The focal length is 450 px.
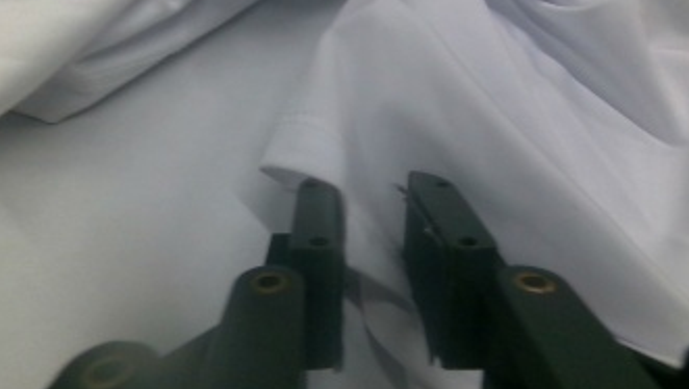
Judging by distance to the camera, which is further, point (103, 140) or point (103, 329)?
point (103, 140)

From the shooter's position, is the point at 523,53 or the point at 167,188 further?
the point at 523,53

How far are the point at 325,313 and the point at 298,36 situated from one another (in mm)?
102

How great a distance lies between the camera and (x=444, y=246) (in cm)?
7.7

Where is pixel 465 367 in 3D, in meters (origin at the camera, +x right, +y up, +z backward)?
(0.020, -0.028, -0.075)

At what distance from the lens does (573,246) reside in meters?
0.093

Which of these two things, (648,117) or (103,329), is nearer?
(103,329)

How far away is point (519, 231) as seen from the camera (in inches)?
3.84

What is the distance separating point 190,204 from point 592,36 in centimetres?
14.4

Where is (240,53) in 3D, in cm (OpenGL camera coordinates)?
(-3.2, 4.4, -13.8)

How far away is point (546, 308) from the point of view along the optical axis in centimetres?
6.4

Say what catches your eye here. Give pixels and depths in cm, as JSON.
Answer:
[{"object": "shorts", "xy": [538, 67], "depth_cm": 16.2}]

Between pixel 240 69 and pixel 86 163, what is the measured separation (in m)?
0.051

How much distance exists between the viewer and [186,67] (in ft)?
0.430

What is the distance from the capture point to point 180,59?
132 millimetres

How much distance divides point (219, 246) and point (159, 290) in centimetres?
1.6

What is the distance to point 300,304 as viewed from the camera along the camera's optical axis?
65 mm

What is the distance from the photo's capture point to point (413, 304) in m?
0.091
